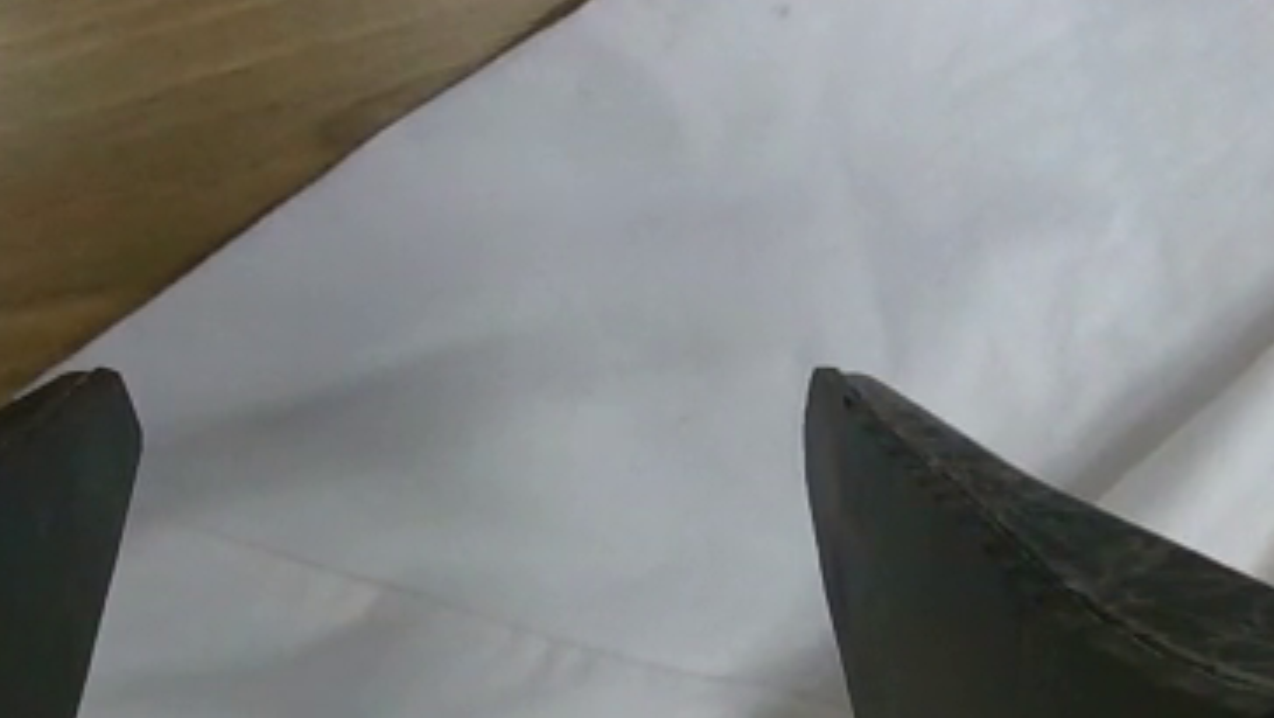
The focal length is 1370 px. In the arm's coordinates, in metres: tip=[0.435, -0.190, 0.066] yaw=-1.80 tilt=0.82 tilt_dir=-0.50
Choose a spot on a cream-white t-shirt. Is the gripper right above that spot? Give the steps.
Cream-white t-shirt: pixel (995, 106)
Going straight down, the gripper lands at: (388, 330)
Offset right in the picture ≈ 0.097 m
Offset up in the picture ≈ 0.031 m
Picture right, in the arm's axes = (cos(yaw), sin(yaw)) = (cos(-1.80), sin(-1.80)) = (-0.227, -0.974)
Picture up, in the arm's axes = (-sin(yaw), cos(yaw)) = (0.974, -0.227)
Move = offset right × picture right + offset up × picture up = 0.097 × (-0.227, -0.974) + 0.031 × (0.974, -0.227) = (0.008, -0.102) m
Goal = tip + move = (0.435, -0.190) + (0.008, -0.102) = (0.443, -0.292) m
Distance to move = √(0.008² + (-0.102)²) = 0.102 m
Lined up (within 0.02 m)? 0.102 ≥ 0.02, so no
